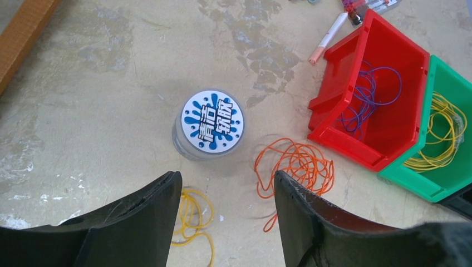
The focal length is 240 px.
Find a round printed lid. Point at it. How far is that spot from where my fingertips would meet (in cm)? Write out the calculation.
Where the fingertips would meet: at (227, 176), depth ≈ 14.8 cm
Round printed lid: at (212, 113), depth ≈ 22.0 cm
Forward = object depth − fingertip depth = 22.0 − 14.8 = 7.2 cm
Right of the fingertips ≈ -1.7 cm
Down from the fingertips ≈ -4.5 cm
Total distance = √(forward² + right² + down²) = √(7.2² + (-1.7)² + (-4.5)²) = 8.7 cm
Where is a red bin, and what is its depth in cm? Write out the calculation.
Position in the image: (375, 44)
Opposite edges: (342, 153), (403, 34)
Apparent span = √((403 − 342)² + (153 − 34)²) = 134 px
Physical span ≈ 18.1 cm
Depth = focal length × physical span ÷ apparent span = 240 × 18.1 ÷ 134 = 32.4 cm
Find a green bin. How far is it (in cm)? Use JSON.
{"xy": [434, 183], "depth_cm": 34.4}
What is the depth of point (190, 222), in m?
0.265
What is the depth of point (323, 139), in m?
0.304
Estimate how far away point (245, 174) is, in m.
0.296
